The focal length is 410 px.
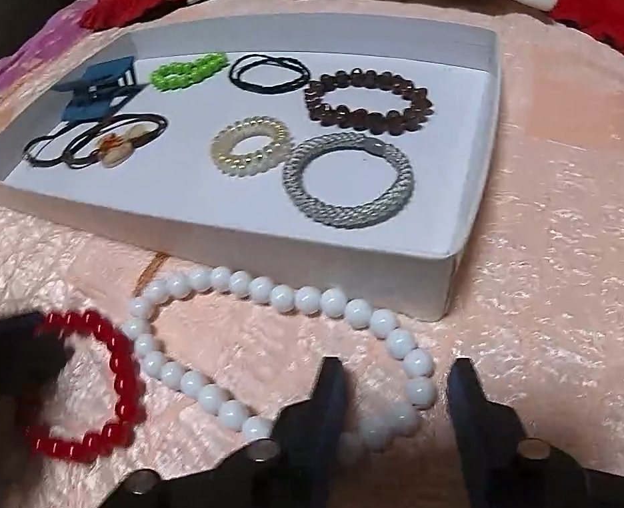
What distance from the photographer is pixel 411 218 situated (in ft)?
0.540

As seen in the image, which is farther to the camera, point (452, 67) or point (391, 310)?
point (452, 67)

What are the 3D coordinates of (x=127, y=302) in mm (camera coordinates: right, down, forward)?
(-78, 19, 160)

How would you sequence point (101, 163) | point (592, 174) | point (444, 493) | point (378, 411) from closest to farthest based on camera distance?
point (444, 493)
point (378, 411)
point (592, 174)
point (101, 163)

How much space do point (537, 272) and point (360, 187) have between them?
84 mm

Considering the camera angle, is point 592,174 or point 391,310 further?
point 592,174

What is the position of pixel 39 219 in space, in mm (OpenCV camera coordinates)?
(-169, -22, 212)

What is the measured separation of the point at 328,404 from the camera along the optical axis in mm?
98

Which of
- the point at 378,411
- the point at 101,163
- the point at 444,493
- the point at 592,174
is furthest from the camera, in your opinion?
the point at 101,163

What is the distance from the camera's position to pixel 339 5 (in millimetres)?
374

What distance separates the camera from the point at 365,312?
5.34 inches

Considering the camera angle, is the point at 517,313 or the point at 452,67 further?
the point at 452,67

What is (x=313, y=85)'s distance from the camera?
0.762 ft

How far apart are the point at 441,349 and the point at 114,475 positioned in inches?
4.71

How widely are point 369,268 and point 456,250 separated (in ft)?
0.088

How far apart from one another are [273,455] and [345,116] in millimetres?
176

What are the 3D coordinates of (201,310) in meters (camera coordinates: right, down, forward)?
(-0.042, 0.021, 0.152)

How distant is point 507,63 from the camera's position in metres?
0.250

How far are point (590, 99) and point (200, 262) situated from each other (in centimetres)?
25.0

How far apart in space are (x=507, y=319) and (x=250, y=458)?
0.320 feet

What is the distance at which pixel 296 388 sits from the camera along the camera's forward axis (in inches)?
4.98

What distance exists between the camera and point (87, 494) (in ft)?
0.359

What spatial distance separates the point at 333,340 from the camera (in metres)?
0.136
